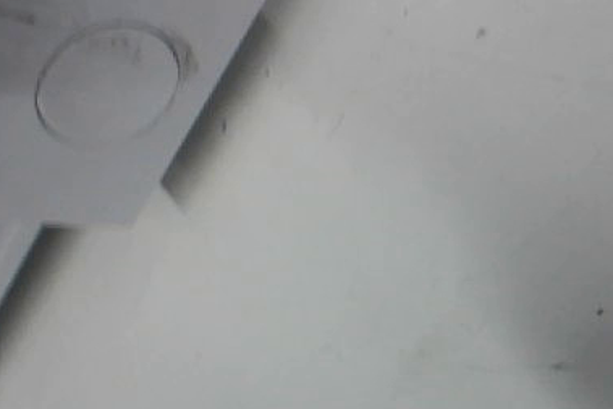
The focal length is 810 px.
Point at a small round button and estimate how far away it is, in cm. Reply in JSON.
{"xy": [109, 83], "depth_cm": 19.3}
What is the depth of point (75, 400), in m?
0.287
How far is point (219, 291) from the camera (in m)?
0.240
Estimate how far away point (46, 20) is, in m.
0.171
